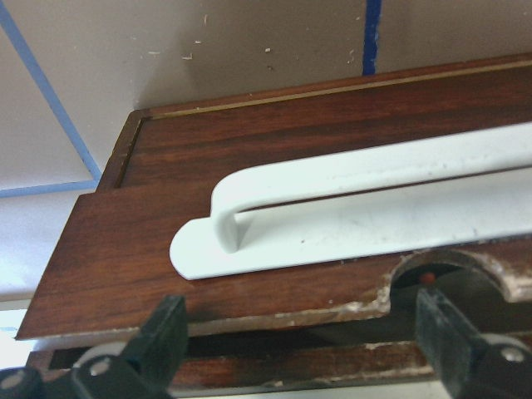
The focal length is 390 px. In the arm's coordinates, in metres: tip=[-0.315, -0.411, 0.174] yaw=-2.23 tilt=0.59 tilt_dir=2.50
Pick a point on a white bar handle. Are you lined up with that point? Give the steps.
White bar handle: pixel (349, 179)
Spot straight below the gripper: (300, 293)
Offset right in the image ≈ 0.017 m
Offset up in the image ≈ 0.052 m
Image right, in the arm's axes = (cos(yaw), sin(yaw)) = (cos(-2.23), sin(-2.23)) = (-0.612, -0.790)
Image up, in the arm's axes = (-sin(yaw), cos(yaw)) = (0.790, -0.612)
Move = offset right × image right + offset up × image up = 0.017 × (-0.612, -0.790) + 0.052 × (0.790, -0.612) = (0.031, -0.045) m
New position = tip + move = (-0.315, -0.411) + (0.031, -0.045) = (-0.284, -0.456) m
Length of the move = √(0.031² + (-0.045)²) = 0.055 m
Lined up (within 0.02 m)? 0.055 ≥ 0.02, so no
